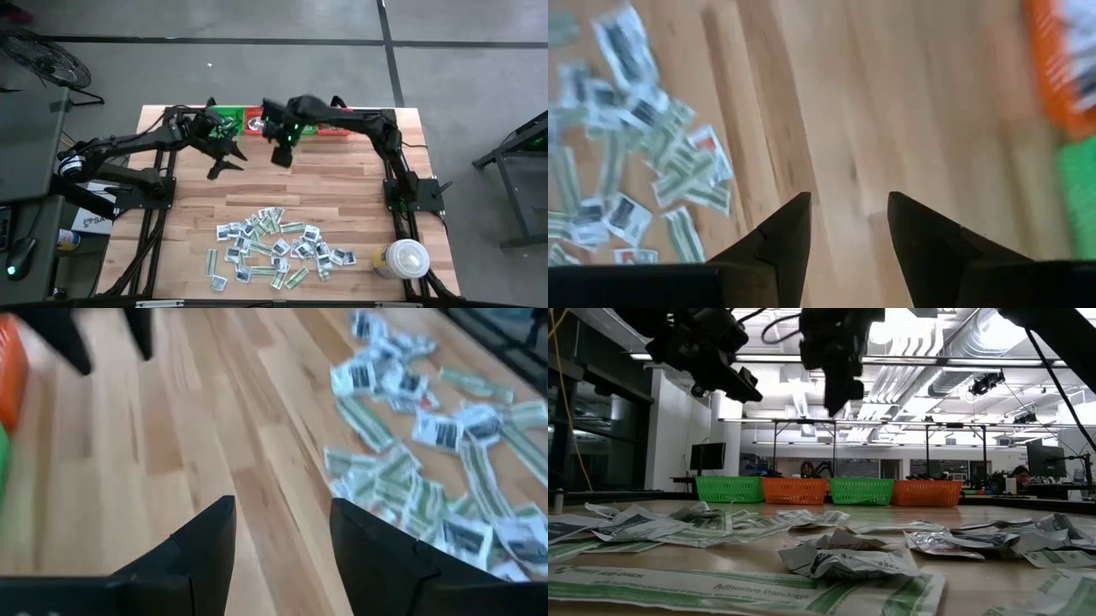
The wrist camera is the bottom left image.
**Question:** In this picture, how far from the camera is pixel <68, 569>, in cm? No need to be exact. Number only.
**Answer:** 26

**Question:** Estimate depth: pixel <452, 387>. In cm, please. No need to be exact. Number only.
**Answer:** 42

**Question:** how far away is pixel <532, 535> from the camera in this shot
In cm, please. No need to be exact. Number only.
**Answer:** 30

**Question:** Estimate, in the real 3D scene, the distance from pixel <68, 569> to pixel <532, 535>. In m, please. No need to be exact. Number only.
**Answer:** 0.41

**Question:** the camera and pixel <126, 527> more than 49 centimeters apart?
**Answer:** No

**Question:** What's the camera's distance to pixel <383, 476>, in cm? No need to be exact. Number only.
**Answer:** 33

